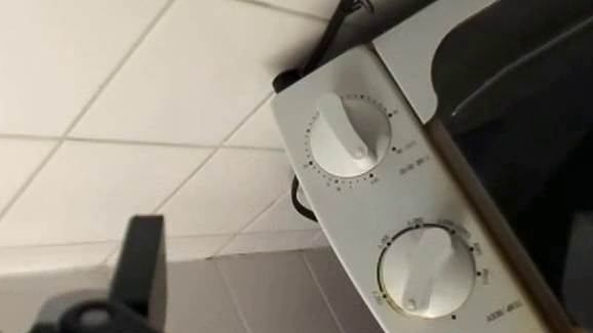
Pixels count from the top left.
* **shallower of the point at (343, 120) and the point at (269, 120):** the point at (343, 120)
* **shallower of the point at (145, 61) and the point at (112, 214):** the point at (145, 61)
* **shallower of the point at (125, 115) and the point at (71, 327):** the point at (71, 327)
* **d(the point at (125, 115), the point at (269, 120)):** 102 mm
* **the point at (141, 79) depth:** 353 mm
